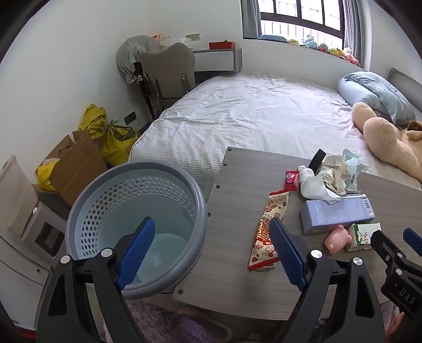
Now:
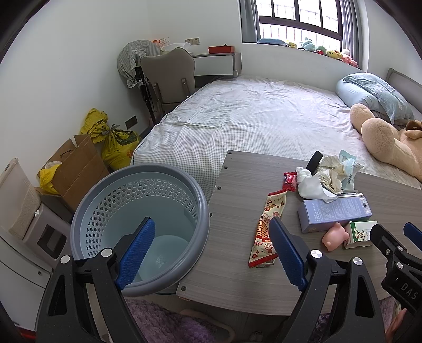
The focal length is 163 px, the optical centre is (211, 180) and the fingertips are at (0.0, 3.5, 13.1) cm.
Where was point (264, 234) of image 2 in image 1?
[265, 236]
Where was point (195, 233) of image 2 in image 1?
[193, 233]
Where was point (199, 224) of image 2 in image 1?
[197, 224]
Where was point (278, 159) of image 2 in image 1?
[279, 157]
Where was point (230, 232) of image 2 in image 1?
[229, 233]
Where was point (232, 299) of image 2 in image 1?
[230, 303]
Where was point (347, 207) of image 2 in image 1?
[350, 208]
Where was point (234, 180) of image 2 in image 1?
[233, 179]
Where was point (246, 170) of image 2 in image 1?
[246, 168]
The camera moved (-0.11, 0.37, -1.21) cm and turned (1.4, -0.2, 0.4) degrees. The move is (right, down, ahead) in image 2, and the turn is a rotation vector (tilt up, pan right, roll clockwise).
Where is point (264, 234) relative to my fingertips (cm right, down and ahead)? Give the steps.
In image 1: (265, 236)
Lens distortion: small
Without the rotation = (265, 236) rotated by (-1.4, 0.2, -0.4) degrees = (267, 240)
Parallax in y = 240 - 234 = 6 px, too small to triangulate
Depth by eye ≈ 21.2 cm
Right of the camera ≈ 7.5 cm
Down from the camera ≈ 7.7 cm
From the fingertips = (right, down, depth) - fingertips = (7.5, 7.7, 21.2) - (0.0, 3.5, 13.1) = (7.5, 4.2, 8.1) cm
Between the fingers? no
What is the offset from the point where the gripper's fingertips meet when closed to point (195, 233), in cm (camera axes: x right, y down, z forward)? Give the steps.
In image 1: (193, 233)
Lens distortion: small
Without the rotation = (193, 233) rotated by (-1.4, 0.2, -0.4) degrees = (194, 238)
Parallax in y = 238 - 233 = 5 px, too small to triangulate
Depth by eye ≈ 21.3 cm
Right of the camera ≈ -2.2 cm
Down from the camera ≈ 7.3 cm
From the fingertips = (right, down, depth) - fingertips = (-2.2, 7.3, 21.3) - (0.0, 3.5, 13.1) = (-2.2, 3.8, 8.2) cm
Between the fingers? no
